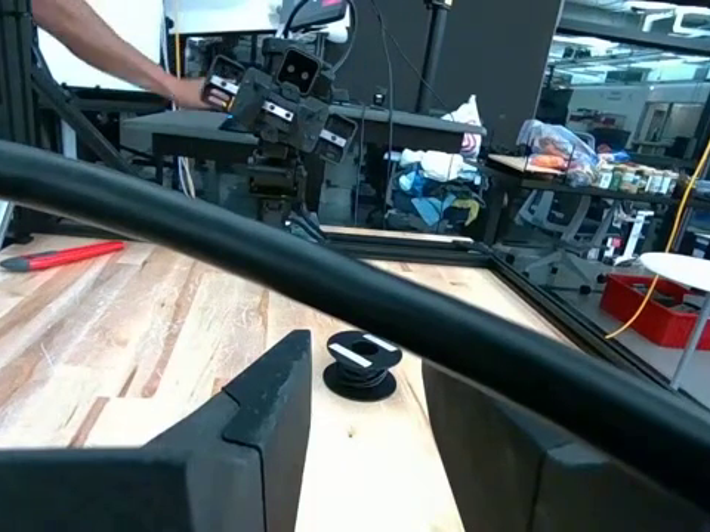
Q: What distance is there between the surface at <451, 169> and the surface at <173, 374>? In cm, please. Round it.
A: Just about 286 centimetres.
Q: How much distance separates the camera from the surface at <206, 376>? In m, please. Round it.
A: About 0.41 metres.
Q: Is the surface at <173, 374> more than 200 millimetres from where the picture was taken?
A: Yes
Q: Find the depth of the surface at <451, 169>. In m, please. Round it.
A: 3.06 metres.
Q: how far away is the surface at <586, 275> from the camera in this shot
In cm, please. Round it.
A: Its depth is about 347 centimetres.
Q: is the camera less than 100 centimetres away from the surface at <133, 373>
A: Yes
